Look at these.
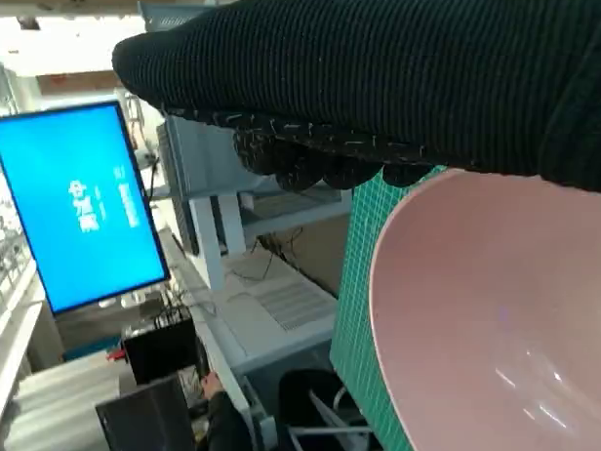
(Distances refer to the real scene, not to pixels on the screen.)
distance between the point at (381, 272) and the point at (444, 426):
9.1 cm
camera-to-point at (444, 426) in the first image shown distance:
20.7 cm
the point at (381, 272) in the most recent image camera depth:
19.4 cm
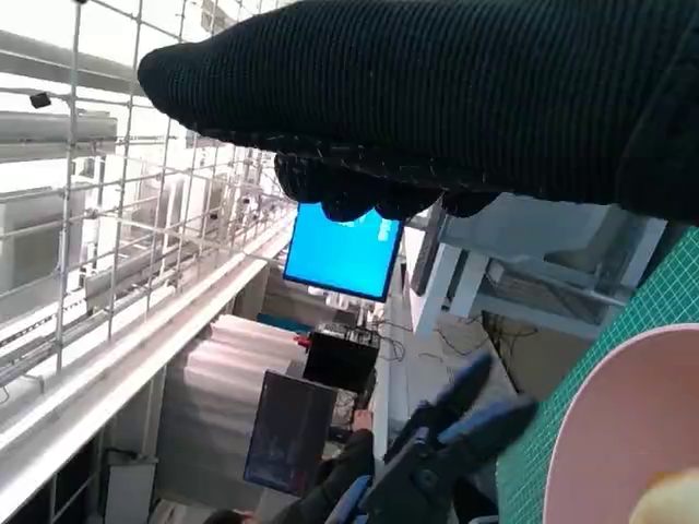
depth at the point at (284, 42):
6.9 cm
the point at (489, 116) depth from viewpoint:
6.1 cm
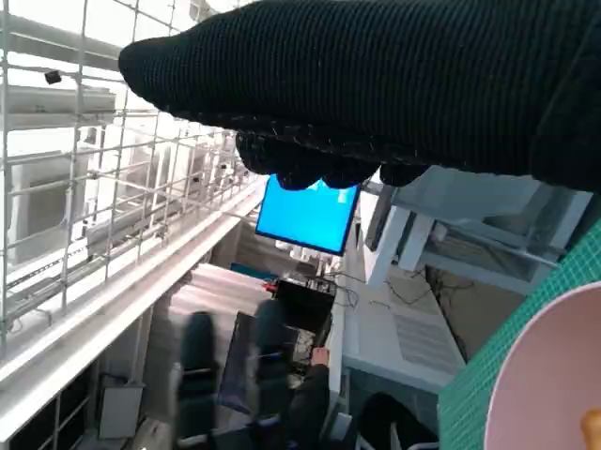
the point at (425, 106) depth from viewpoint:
6.0 cm
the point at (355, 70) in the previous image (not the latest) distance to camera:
6.5 cm
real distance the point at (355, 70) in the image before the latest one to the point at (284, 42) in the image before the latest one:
1.3 cm
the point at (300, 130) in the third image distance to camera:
7.2 cm
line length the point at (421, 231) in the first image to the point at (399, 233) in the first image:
1.2 cm
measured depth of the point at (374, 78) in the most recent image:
6.2 cm
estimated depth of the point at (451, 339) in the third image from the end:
21.3 cm
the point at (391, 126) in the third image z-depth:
6.4 cm
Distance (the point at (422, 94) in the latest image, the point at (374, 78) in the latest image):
0.8 cm
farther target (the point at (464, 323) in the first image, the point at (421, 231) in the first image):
the point at (464, 323) in the first image
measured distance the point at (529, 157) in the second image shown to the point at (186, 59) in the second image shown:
5.9 cm
